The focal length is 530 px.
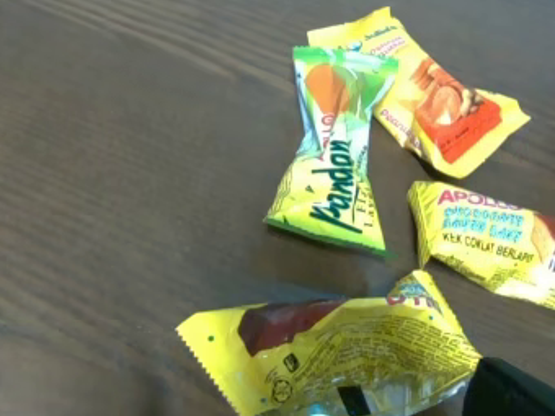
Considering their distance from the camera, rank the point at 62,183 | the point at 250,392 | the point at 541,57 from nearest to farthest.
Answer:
the point at 250,392, the point at 62,183, the point at 541,57

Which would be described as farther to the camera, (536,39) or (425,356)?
(536,39)

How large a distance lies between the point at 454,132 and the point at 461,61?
0.11 metres

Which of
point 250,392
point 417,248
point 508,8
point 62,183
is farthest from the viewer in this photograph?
point 508,8

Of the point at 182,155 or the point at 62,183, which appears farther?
the point at 182,155

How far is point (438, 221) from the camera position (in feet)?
0.83

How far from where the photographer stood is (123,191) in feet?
0.81

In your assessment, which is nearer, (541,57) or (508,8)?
(541,57)

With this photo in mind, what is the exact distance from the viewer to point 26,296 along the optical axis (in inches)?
8.15

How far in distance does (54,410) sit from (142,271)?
0.07m

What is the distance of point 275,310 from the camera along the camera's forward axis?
7.82 inches

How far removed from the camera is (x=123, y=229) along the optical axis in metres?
0.23

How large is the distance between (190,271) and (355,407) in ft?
0.28

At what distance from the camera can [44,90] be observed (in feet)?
0.90

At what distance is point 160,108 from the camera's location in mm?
284

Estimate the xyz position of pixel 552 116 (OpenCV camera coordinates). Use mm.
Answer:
(171, -58, 351)

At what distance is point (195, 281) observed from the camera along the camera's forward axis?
0.749ft

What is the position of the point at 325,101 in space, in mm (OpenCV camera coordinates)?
(23, -53, 267)

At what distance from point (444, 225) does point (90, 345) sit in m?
0.16

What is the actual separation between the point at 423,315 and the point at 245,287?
0.07 metres

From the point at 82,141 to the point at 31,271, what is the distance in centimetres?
7.6

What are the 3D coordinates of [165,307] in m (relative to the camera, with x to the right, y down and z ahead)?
(-0.047, 0.041, 0.218)

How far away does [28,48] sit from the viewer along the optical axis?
0.29m
